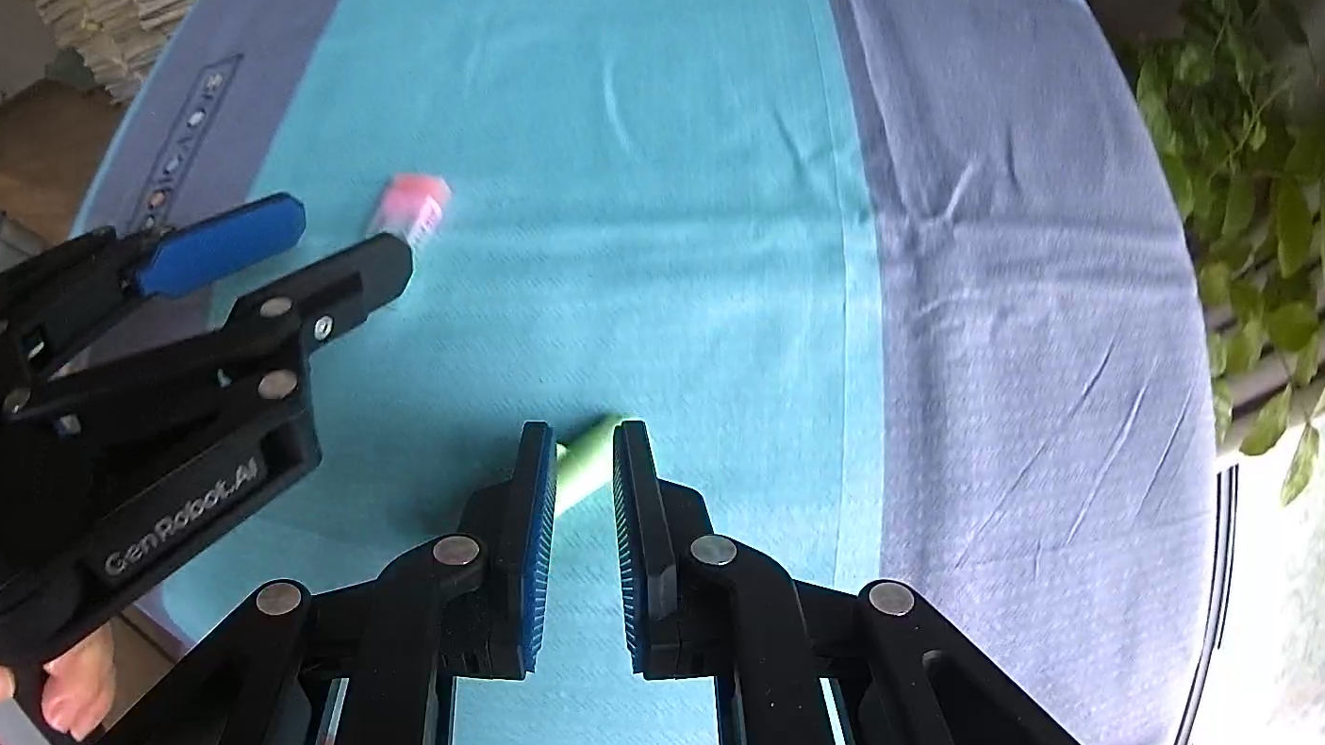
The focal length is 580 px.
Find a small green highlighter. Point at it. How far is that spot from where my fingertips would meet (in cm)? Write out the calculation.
Where the fingertips would meet: at (593, 449), depth ≈ 12.9 cm
Small green highlighter: at (587, 457), depth ≈ 15.4 cm
Forward = object depth - fingertip depth = 15.4 - 12.9 = 2.5 cm
Right of the fingertips ≈ -0.1 cm
Down from the fingertips ≈ 0.9 cm
Total distance = √(forward² + right² + down²) = √(2.5² + (-0.1)² + 0.9²) = 2.7 cm
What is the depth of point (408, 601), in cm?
6.8
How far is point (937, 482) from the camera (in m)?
0.135
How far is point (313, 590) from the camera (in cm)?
15.8
